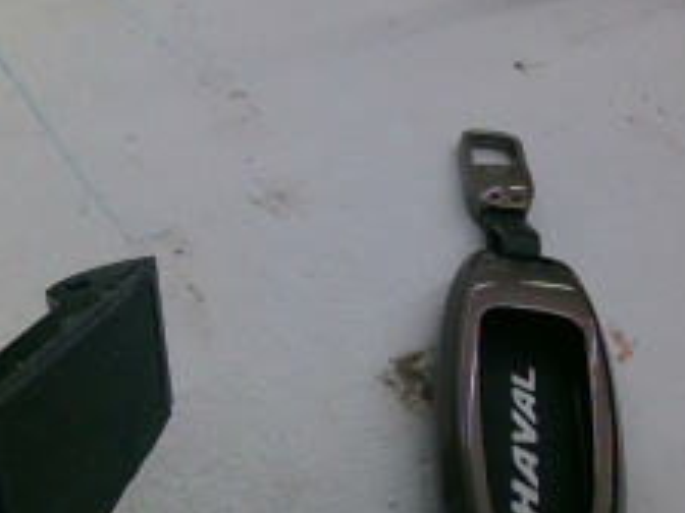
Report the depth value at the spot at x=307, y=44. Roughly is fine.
27 cm.
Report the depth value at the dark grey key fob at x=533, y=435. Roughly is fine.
15 cm.
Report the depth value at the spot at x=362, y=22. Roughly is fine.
28 cm.
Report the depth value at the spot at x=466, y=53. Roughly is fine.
28 cm.
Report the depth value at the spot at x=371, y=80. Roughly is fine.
26 cm.
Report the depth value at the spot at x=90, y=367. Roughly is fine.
8 cm.
